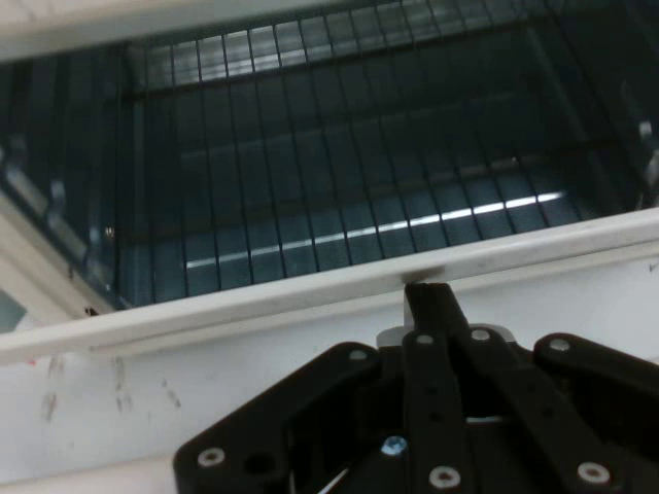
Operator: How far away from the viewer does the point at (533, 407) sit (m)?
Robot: 0.110 meters
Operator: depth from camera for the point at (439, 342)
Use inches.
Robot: 5.6 inches
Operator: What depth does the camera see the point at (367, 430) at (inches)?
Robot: 5.5 inches
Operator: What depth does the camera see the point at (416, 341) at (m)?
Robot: 0.144 meters
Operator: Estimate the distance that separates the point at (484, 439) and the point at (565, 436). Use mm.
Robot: 16 millimeters
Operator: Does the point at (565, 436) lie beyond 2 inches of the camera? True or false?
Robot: True
